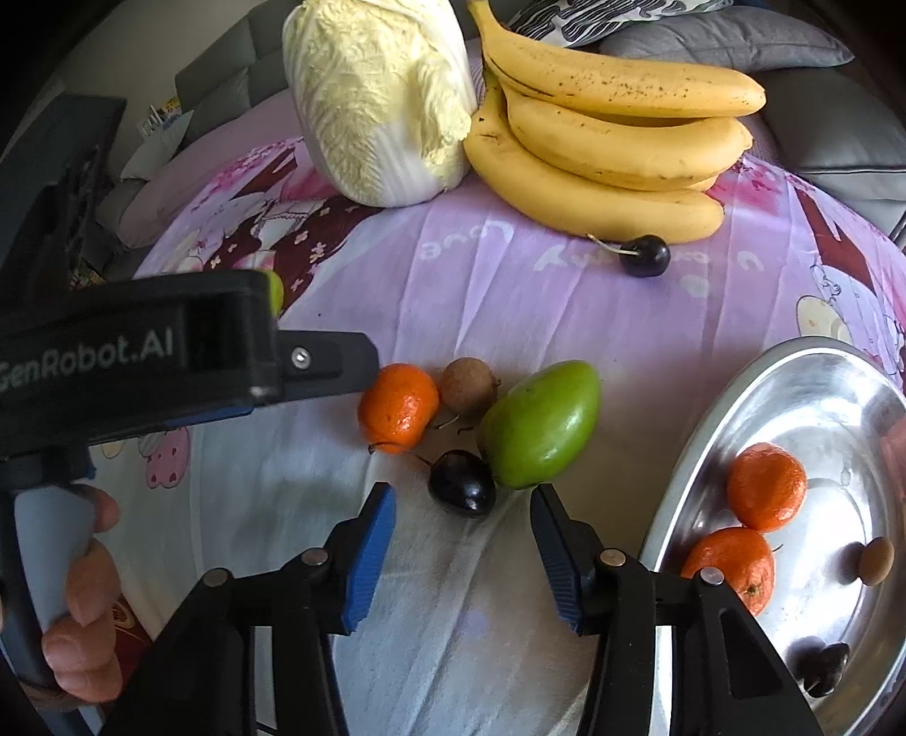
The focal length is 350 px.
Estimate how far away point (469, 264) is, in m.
0.18
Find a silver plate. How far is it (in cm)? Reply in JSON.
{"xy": [708, 442], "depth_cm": 9.5}
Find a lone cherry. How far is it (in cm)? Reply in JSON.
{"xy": [646, 256], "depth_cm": 14.2}
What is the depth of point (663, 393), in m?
0.13
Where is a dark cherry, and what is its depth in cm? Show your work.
Location: (462, 490)
Opposite edges: (432, 465), (495, 500)
Size in the image = sqrt((495 - 432)**2 + (500 - 465)**2) = 72 px
Physical size ~ 2.7 cm
Distance = focal length * physical size / size in the image = 350 * 2.7 / 72 = 13.1 cm
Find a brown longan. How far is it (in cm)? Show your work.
Location: (468, 384)
Opposite edges: (446, 409), (489, 367)
Size in the image = sqrt((489 - 446)**2 + (409 - 367)**2) = 60 px
Physical size ~ 2.4 cm
Distance = focal length * physical size / size in the image = 350 * 2.4 / 60 = 14.0 cm
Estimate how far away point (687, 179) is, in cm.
12.9
